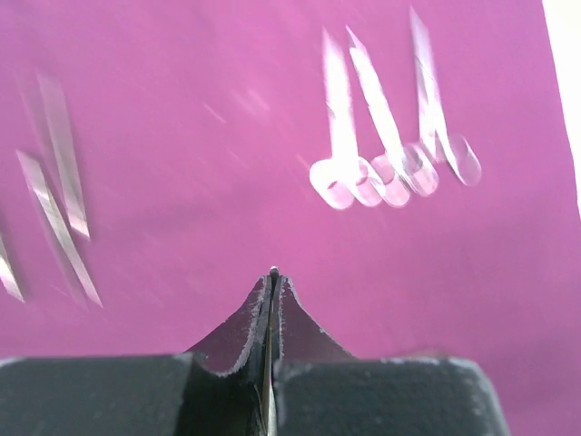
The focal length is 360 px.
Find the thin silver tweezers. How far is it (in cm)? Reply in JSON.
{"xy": [31, 167], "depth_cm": 28.4}
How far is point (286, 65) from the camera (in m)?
0.289
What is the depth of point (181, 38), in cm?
28.1
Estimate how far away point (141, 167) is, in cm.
29.0
